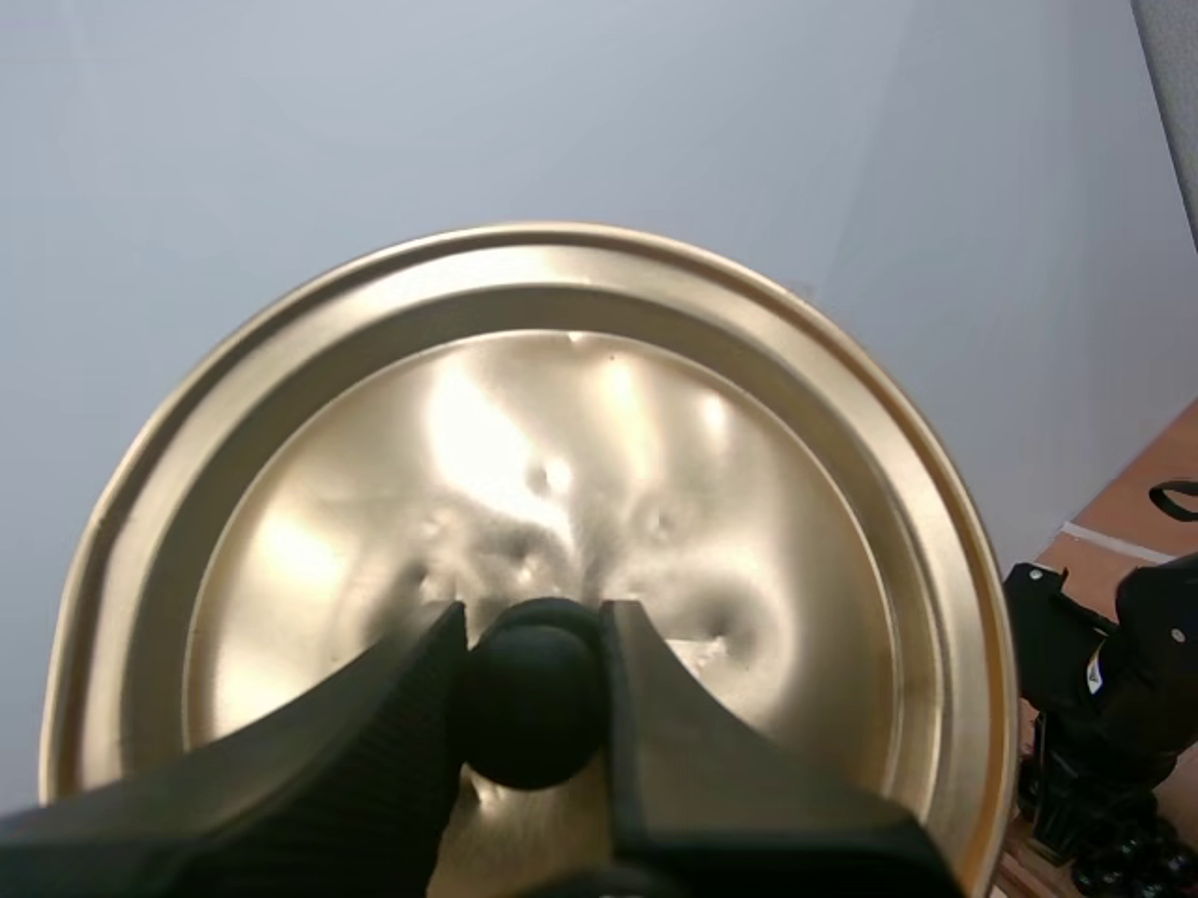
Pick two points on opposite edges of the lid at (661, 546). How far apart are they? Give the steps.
Actual size: about 15.8 cm
Edges: (106, 490), (998, 581)
Size in pixels = sqrt((998 - 106)^2 + (581 - 490)^2) = 897 px
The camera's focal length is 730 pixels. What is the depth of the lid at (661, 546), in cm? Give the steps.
Distance = focal length * actual size / size in pixels = 730 * 15.8 / 897 = 12.9 cm
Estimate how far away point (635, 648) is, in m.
0.097
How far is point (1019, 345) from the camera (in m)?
0.613
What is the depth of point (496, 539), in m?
0.139
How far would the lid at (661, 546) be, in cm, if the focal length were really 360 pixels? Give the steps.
Distance = focal length * actual size / size in pixels = 360 * 15.8 / 897 = 6.3 cm
